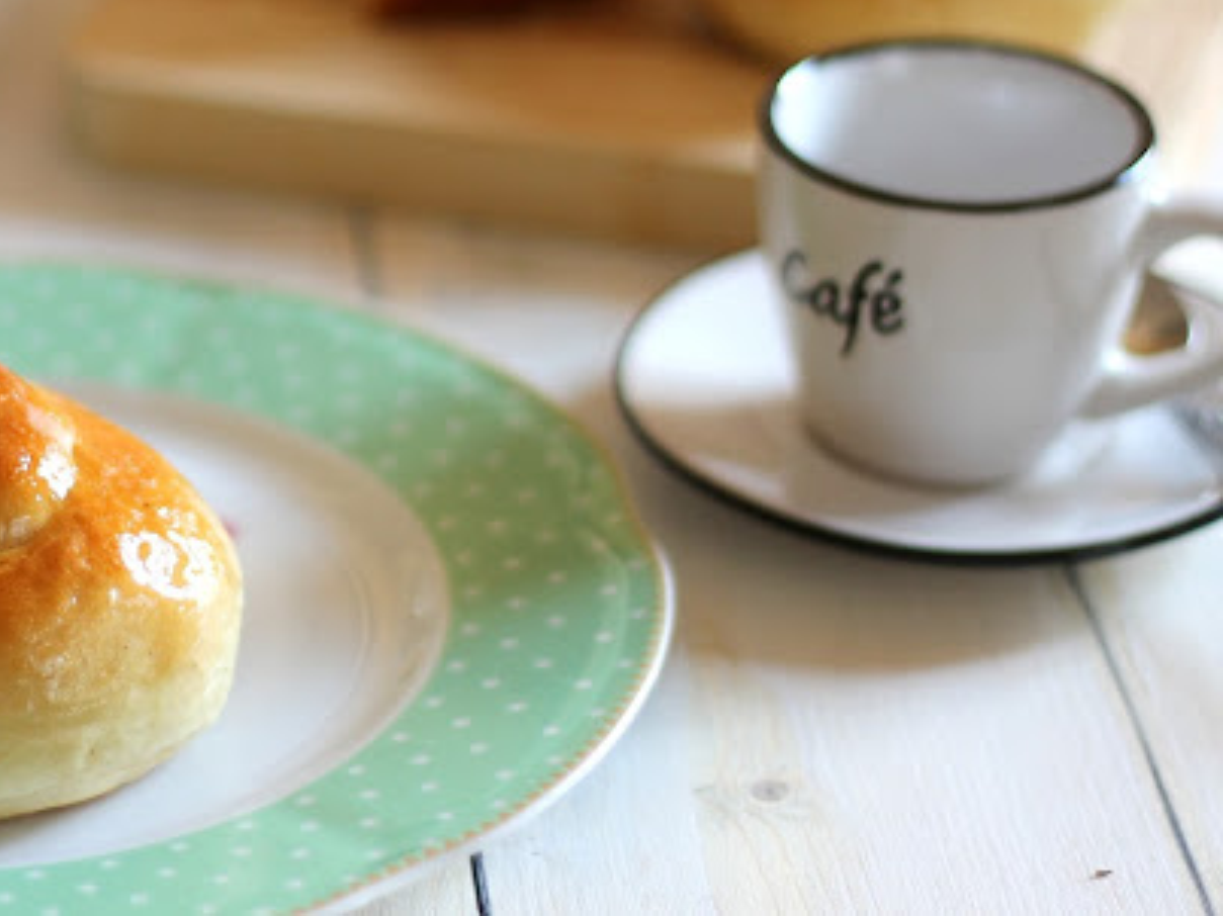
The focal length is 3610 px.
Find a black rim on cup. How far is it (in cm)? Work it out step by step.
Position in the image: (969, 50)
Edge pixels: (760, 110), (1154, 134)
Size in pixels = sqrt((1154 - 760)^2 + (134 - 110)^2) = 395 px
True size ≈ 6.4 cm
Distance = focal length * true size / size in pixels = 3610 * 6.4 / 395 = 58.5 cm
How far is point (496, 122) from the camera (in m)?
0.705
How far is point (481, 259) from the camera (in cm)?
69.7
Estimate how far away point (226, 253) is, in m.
0.701
